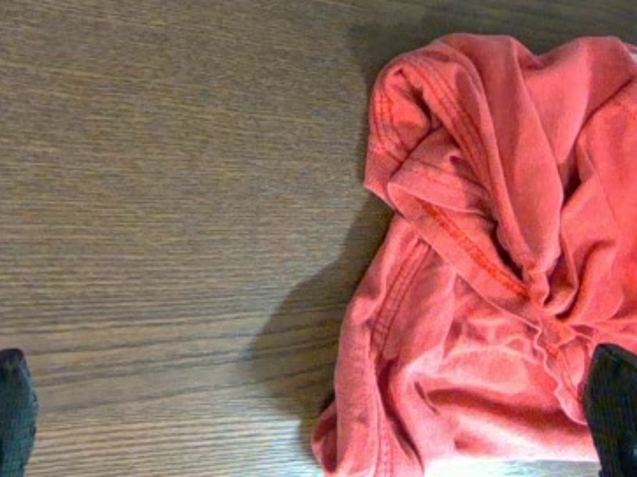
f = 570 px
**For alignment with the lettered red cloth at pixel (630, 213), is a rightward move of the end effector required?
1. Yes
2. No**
1. Yes

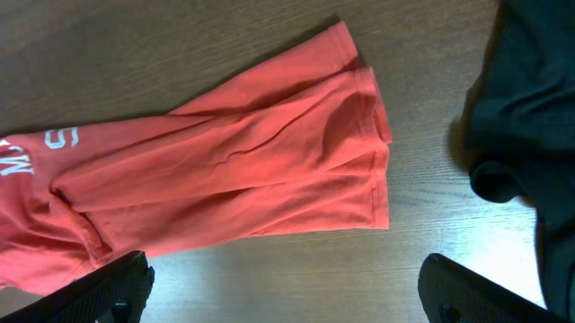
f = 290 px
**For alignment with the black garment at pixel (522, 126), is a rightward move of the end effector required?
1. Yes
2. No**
1. Yes

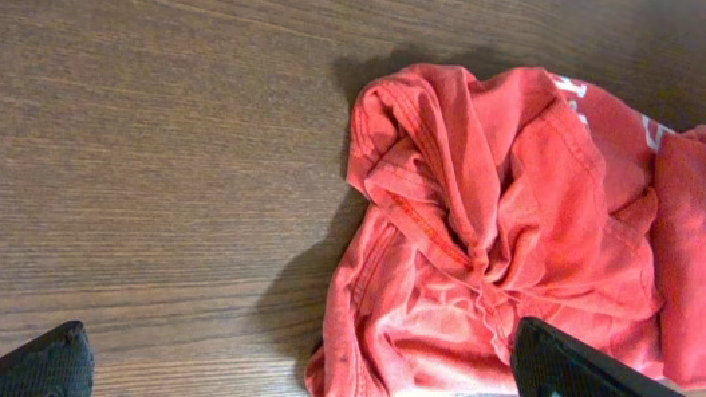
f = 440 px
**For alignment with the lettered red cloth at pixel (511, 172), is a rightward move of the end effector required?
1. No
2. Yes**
2. Yes

